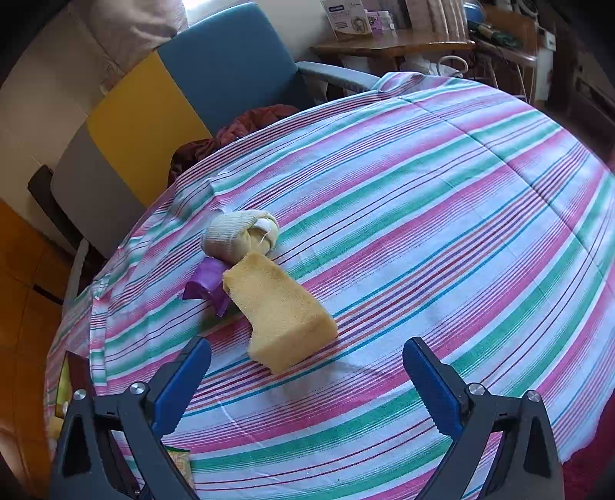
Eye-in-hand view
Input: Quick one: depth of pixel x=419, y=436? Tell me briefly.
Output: 11.4 cm, roughly.
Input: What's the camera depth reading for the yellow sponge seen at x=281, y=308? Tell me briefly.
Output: About 14.7 cm.
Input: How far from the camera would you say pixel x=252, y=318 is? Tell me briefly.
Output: That's 14.5 cm.
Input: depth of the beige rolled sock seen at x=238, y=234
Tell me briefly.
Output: 19.7 cm from the camera.
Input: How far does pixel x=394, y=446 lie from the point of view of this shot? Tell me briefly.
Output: Close to 11.6 cm.
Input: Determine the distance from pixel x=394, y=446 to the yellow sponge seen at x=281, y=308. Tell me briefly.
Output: Around 12.3 cm, point to point.
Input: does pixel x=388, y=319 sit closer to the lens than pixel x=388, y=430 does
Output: no
